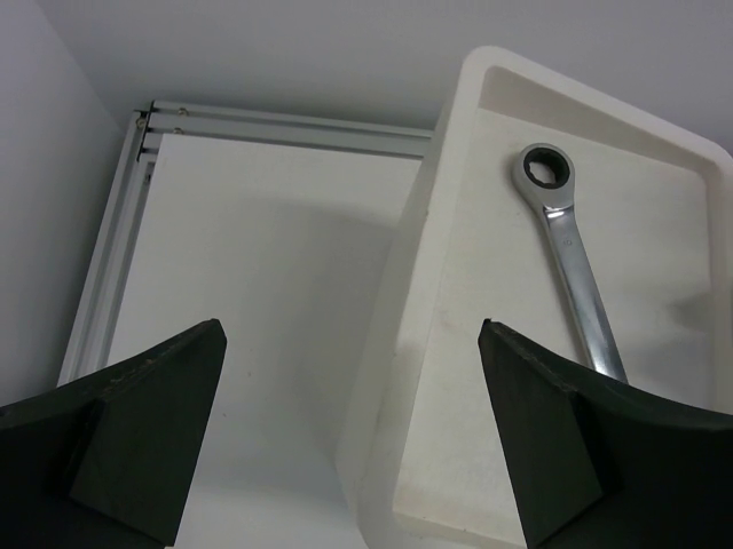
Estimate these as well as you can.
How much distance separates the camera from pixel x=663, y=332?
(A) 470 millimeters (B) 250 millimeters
(B)

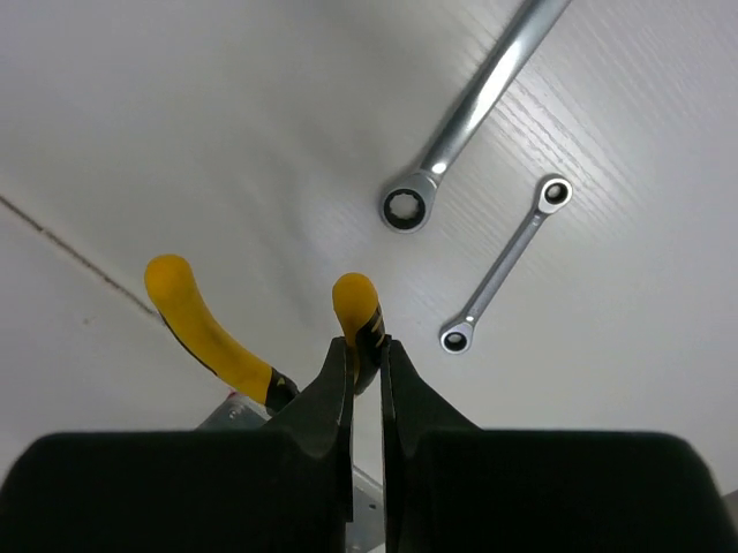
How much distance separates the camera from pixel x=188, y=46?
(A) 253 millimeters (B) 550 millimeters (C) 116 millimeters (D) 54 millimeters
(A)

